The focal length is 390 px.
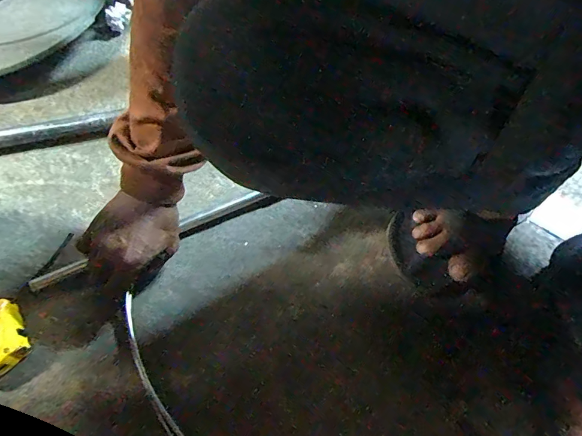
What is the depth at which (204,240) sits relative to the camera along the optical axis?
0.484 meters

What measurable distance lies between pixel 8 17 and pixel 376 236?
0.639 m

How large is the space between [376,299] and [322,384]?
113mm

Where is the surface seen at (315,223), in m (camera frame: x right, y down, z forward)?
(0.031, 0.006, 0.492)

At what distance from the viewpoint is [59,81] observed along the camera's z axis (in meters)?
0.618

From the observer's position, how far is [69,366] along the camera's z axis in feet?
1.333

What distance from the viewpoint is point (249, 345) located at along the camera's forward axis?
435 millimetres

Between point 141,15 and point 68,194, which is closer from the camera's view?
point 141,15

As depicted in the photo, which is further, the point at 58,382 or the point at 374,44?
the point at 58,382

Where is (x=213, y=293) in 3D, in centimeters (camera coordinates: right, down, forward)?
(-9.0, 8.8, 45.4)

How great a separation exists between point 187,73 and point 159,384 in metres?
0.303

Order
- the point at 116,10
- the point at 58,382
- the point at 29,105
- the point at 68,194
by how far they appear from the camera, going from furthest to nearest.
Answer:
the point at 116,10 > the point at 29,105 > the point at 68,194 > the point at 58,382

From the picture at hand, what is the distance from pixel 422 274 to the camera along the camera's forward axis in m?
0.460

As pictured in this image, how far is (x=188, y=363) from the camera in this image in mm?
414

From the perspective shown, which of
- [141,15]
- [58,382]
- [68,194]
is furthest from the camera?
[68,194]

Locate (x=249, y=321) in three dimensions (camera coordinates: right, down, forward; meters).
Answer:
(-0.047, 0.117, 0.444)

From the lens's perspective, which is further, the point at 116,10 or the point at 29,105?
the point at 116,10

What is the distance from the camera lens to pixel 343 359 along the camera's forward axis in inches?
17.37

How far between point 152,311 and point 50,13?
506mm

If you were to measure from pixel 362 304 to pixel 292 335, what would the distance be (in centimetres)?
9.0

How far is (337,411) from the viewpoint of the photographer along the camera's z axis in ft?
1.366

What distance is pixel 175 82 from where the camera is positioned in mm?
336

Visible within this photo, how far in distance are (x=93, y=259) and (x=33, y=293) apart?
0.298 ft
